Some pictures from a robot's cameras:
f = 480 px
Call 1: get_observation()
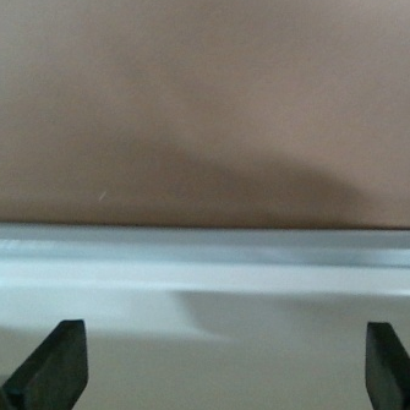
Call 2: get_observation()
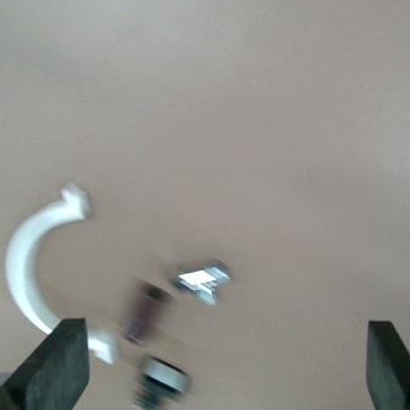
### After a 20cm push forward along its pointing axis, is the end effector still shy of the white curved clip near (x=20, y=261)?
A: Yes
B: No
A: Yes

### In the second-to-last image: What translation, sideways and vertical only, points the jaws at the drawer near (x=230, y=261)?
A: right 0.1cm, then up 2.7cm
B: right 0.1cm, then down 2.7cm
A: right 0.1cm, then up 2.7cm

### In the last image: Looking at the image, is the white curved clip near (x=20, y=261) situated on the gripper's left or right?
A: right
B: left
B: left

